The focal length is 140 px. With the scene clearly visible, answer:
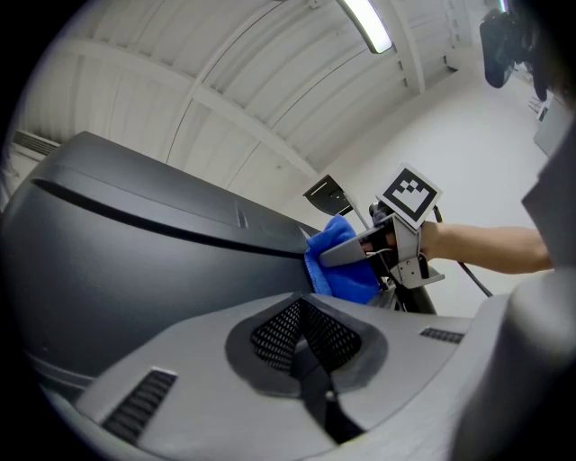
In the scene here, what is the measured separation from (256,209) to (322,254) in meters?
0.13

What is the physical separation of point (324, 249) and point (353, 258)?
0.04m

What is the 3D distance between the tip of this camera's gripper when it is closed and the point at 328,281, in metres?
0.10

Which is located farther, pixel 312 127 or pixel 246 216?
pixel 312 127

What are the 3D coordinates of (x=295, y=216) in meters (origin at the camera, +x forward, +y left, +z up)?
(1.629, -0.045, 0.153)

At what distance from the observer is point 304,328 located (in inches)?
3.88

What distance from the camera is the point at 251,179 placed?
58.26 inches

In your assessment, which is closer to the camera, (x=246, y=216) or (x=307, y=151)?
(x=246, y=216)

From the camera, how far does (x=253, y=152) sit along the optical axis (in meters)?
1.22

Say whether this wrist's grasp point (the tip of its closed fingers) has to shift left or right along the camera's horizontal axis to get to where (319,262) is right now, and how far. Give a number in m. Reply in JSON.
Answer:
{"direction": "right", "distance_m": 0.034}

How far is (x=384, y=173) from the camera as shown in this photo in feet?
3.26

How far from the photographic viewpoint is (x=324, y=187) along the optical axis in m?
0.44

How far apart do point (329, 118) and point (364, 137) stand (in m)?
0.42

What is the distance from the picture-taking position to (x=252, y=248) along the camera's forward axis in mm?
153

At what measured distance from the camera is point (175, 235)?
9.4 centimetres

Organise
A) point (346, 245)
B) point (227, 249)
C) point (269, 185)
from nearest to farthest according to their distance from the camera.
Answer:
point (227, 249)
point (346, 245)
point (269, 185)

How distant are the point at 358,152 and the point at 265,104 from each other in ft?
3.27

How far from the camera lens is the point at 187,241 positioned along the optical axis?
9.9 cm

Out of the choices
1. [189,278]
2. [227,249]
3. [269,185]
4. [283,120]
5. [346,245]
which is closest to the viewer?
[189,278]

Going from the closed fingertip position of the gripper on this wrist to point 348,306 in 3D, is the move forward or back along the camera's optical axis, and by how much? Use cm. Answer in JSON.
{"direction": "back", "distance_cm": 3.0}

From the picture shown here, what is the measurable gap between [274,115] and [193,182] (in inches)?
49.54

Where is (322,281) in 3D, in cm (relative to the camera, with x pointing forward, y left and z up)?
(19.0, -4.5, -7.7)

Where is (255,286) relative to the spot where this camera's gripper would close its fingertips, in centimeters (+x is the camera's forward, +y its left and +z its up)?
(1.6, 4.4, -0.4)

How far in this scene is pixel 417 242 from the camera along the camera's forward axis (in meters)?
0.13

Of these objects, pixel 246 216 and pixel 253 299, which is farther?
pixel 246 216

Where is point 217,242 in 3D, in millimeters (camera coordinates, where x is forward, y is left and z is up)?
(122, 73, -13)

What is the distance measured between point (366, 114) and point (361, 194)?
93.2cm
